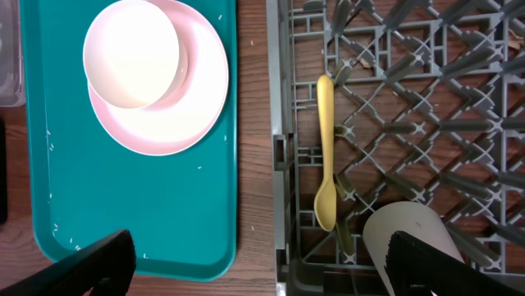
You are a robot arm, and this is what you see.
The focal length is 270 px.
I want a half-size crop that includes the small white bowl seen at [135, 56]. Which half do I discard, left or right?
right

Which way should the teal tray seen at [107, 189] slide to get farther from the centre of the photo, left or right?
left

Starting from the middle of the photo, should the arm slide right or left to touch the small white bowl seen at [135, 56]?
left

